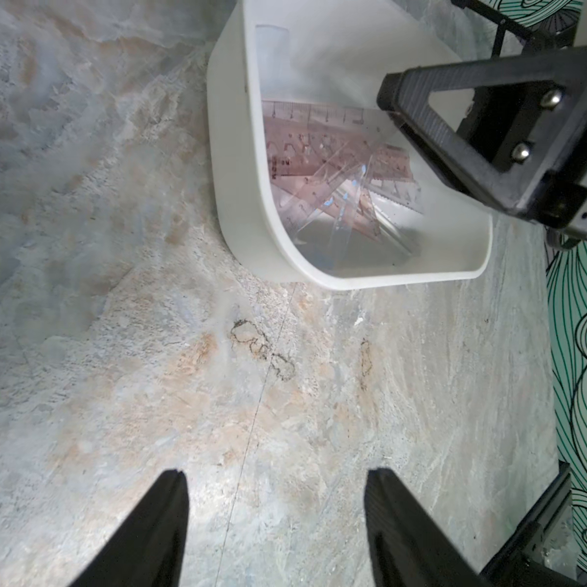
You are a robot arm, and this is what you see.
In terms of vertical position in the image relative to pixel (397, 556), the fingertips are further up.
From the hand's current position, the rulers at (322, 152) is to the right.
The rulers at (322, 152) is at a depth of 240 mm.
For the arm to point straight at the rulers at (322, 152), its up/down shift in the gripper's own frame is 69 mm up.
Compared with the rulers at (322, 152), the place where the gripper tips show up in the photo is lower.
